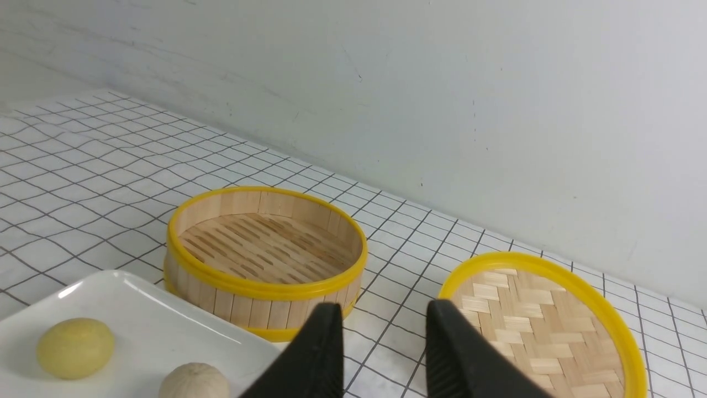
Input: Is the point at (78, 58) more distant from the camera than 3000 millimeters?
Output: no
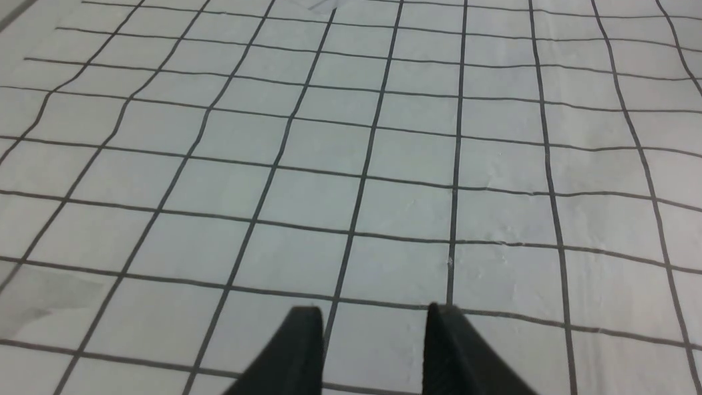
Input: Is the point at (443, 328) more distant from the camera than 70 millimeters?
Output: yes
